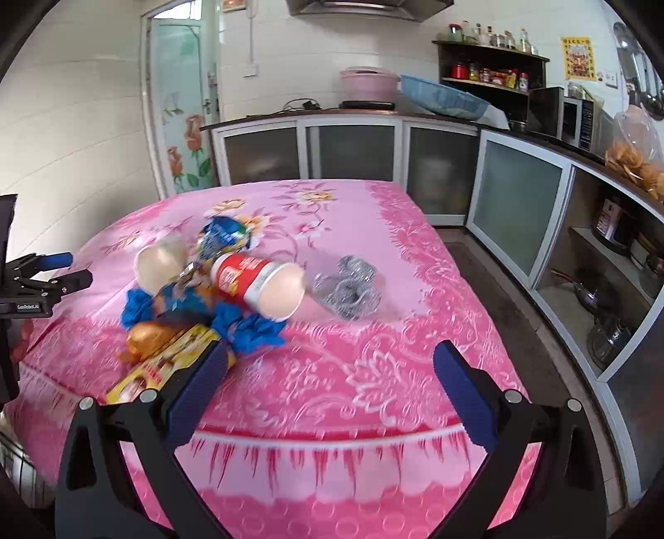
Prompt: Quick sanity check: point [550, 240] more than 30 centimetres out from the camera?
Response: yes

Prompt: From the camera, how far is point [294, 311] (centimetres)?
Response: about 27.5 centimetres

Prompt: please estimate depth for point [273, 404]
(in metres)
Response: about 0.186 metres

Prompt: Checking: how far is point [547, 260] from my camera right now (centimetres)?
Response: about 75.6 centimetres

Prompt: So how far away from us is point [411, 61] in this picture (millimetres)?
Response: about 1260 millimetres

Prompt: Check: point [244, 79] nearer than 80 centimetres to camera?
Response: no

